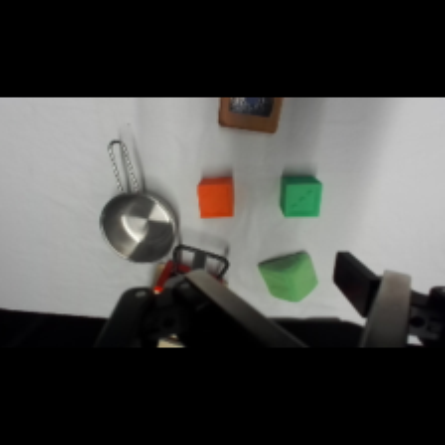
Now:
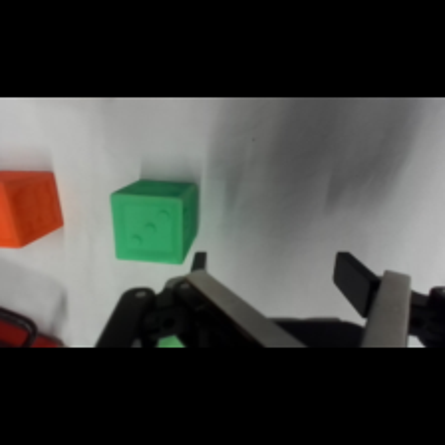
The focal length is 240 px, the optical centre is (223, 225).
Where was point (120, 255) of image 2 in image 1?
[286, 214]
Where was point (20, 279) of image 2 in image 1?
[203, 239]
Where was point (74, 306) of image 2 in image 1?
[232, 253]
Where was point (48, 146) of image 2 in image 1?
[232, 163]
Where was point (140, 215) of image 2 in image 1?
[298, 194]
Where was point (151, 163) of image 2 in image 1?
[287, 168]
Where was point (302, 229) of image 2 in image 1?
[368, 196]
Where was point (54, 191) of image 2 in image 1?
[233, 187]
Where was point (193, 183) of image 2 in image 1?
[310, 176]
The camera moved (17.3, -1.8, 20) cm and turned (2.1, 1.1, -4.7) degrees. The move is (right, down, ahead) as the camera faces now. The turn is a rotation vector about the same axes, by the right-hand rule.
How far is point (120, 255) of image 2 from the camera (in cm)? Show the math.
Same point in image 1: (286, 214)
Lens distortion: small
Corrected for the turn = (286, 214) rotated by (-2.1, -1.1, 4.7) degrees = (281, 228)
Parallax in x = 281 − 120 = 161 px
Pixels from centre = 281 − 223 = 58 px
Depth = (focal length × move right − pixels from centre × move ahead) / parallax = (240 × 17.3 − 58 × 20) / 161 = (4152 − 1160) / 161 = 2992 / 161 = 18.6 cm
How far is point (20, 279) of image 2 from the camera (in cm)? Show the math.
Same point in image 1: (203, 239)
Lens distortion: small
Corrected for the turn = (203, 239) rotated by (-2.1, -1.1, 4.7) degrees = (197, 246)
Parallax in x = 197 − 20 = 177 px
Pixels from centre = 197 − 223 = -26 px
Depth = (focal length × move right − pixels from centre × move ahead) / parallax = (240 × 17.3 − (-26) × 20) / 177 = (4152 − (-520)) / 177 = 4672 / 177 = 26.4 cm
